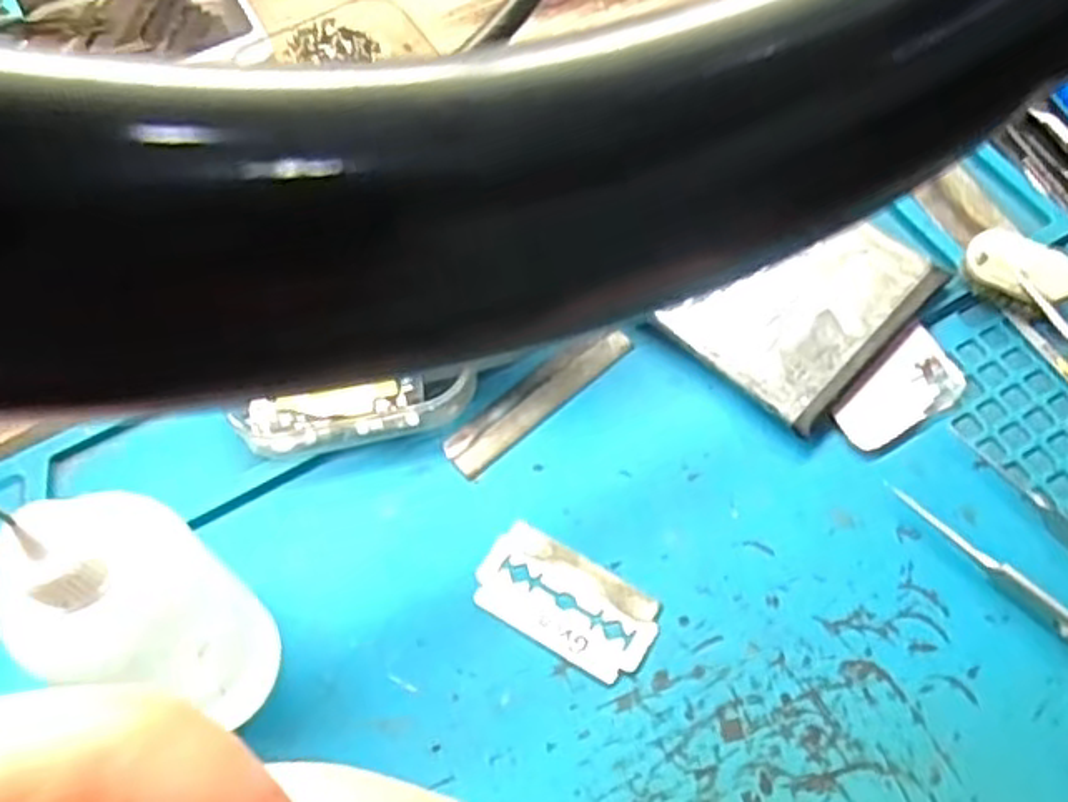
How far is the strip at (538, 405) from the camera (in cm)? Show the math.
Edges: (454, 467), (620, 330)
True size: about 5.6 cm
Size in the image = sqrt((620 - 454)^2 + (467 - 330)^2) = 215 px
Focal length: about 960 px
Distance = focal length * true size / size in the image = 960 * 5.6 / 215 = 25.0 cm
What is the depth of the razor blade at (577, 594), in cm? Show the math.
Edges: (486, 554), (648, 653)
True size: about 4.4 cm
Size in the image = sqrt((648 - 486)^2 + (653 - 554)^2) = 190 px
Distance = focal length * true size / size in the image = 960 * 4.4 / 190 = 22.2 cm
